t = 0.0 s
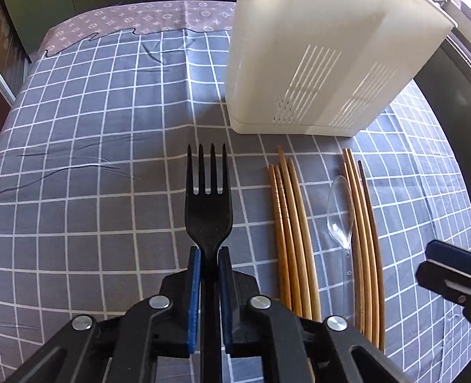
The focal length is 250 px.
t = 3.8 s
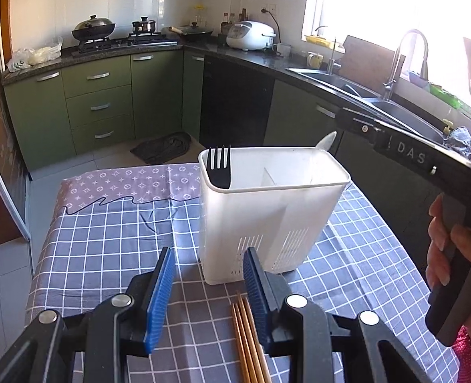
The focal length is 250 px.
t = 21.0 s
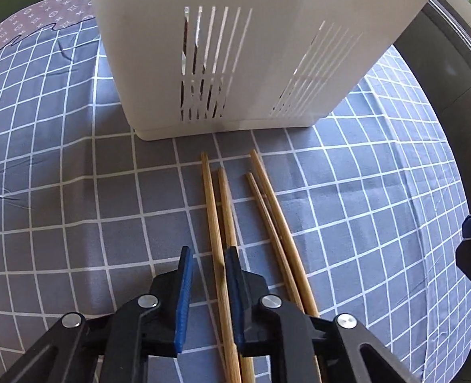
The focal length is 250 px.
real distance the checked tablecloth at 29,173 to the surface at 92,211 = 5.9cm
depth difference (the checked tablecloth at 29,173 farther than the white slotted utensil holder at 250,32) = 4.4cm
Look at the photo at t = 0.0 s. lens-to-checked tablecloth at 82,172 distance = 16.2cm
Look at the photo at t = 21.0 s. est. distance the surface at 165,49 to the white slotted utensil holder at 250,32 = 3.3cm
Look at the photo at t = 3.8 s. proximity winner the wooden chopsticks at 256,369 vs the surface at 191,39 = the wooden chopsticks at 256,369
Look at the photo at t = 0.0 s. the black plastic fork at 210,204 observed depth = 13.4cm
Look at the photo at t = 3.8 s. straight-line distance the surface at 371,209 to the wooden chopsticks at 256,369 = 38.5cm
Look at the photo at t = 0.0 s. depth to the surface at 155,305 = 7.1cm
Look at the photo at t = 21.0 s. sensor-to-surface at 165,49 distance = 7.9cm
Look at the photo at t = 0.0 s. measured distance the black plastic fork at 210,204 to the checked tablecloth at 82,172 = 10.9cm
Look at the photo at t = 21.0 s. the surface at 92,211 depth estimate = 12.7cm
